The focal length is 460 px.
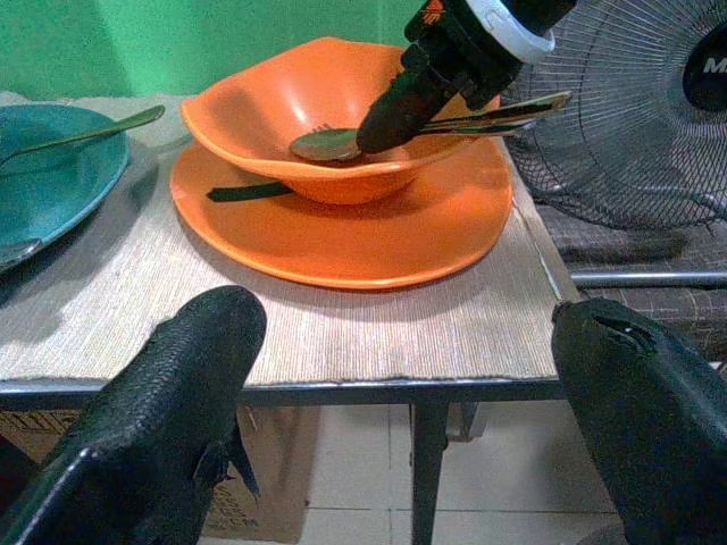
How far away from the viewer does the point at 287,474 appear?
0.647m

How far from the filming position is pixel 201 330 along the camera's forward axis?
7.6 cm

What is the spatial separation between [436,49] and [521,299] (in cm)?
12.5

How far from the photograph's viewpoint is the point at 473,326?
220 millimetres

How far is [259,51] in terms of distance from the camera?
404 mm

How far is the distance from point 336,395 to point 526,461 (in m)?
0.725

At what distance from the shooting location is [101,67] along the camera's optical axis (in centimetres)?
41.0

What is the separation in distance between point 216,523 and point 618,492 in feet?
2.505

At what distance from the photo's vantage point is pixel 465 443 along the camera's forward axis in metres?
0.824

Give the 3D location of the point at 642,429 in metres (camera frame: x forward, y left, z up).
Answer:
(0.070, -0.042, -0.024)

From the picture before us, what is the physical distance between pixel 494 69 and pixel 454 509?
73.7 centimetres

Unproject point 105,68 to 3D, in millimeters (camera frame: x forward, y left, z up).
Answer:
(411, 233, 182)

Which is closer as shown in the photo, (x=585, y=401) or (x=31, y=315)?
(x=585, y=401)

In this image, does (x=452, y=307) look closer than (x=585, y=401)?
No

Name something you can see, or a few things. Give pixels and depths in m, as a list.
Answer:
- fan [649, 115]: 0.492 m

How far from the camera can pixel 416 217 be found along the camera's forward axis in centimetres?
27.3

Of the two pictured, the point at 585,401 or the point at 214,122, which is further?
the point at 214,122

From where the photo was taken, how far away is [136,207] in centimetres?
29.4
